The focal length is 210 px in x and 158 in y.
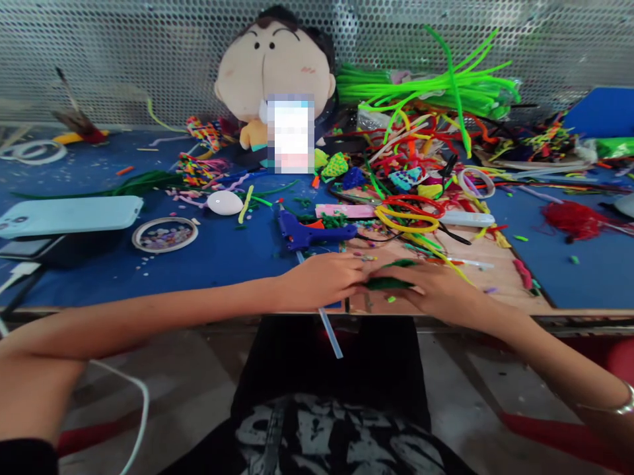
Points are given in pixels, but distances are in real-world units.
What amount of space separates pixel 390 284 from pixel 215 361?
112.3cm

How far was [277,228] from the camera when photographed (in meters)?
0.347

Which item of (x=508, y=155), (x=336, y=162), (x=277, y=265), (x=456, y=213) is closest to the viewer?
(x=277, y=265)

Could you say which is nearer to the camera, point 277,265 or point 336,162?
point 277,265

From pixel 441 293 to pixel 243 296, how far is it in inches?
7.63

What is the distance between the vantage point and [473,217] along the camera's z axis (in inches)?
13.82

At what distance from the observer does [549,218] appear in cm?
37.9

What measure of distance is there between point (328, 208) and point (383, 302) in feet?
0.713

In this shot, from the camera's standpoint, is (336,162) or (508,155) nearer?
(336,162)

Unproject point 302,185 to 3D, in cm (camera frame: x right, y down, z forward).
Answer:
(-2.8, -13.9, 42.9)

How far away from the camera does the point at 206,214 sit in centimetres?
37.2

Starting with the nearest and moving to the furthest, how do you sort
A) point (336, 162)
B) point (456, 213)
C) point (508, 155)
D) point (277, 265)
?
1. point (277, 265)
2. point (456, 213)
3. point (336, 162)
4. point (508, 155)

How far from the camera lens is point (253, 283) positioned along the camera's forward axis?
0.222 metres

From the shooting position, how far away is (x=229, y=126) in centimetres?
56.2

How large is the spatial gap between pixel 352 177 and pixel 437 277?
296 mm

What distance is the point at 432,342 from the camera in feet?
3.418

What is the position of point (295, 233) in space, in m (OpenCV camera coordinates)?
(-0.032, -0.008, 0.318)

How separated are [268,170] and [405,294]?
1.338 ft

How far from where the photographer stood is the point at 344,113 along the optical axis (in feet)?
1.665

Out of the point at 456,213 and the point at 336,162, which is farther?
the point at 336,162

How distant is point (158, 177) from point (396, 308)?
533 mm

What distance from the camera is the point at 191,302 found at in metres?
0.210

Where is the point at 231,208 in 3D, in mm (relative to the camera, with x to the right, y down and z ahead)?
(-146, -65, 366)
